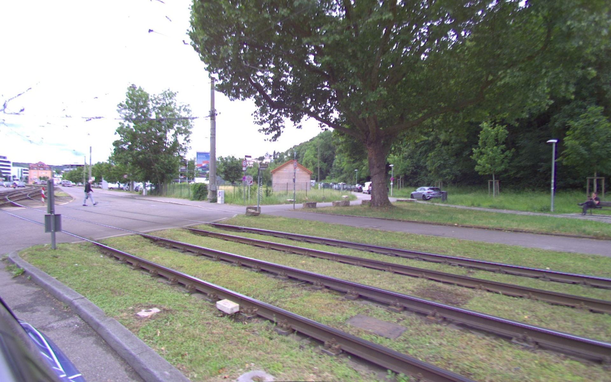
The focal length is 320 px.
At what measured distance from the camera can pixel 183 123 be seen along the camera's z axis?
137 ft

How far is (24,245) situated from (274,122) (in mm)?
15910

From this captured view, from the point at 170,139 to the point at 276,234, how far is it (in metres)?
35.9

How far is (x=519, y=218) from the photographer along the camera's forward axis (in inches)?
486

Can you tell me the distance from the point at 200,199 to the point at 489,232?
23.5 meters

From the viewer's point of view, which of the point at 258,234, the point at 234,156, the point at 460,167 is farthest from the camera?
the point at 234,156

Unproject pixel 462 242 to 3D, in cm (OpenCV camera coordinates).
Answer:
(434, 137, 852)

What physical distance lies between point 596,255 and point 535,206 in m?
14.3

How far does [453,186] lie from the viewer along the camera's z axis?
1586 inches

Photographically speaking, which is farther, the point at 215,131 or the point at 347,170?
the point at 347,170

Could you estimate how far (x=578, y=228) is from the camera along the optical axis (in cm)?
992

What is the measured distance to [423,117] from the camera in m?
17.4

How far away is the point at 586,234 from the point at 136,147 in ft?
139

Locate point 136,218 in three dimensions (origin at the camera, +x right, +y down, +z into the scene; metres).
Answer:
(-6.50, 1.10, 12.55)

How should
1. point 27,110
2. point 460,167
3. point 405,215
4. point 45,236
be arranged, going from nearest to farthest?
point 45,236 < point 405,215 < point 27,110 < point 460,167

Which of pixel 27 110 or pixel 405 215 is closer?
pixel 405 215

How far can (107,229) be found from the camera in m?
9.52

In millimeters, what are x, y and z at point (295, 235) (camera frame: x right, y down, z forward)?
(-166, 1423, 10200)

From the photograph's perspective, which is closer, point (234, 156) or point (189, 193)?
point (189, 193)

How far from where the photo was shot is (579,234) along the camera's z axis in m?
9.47

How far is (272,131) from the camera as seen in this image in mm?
20838

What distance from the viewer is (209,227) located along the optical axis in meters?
10.9

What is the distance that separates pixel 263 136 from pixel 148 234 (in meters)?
11.8
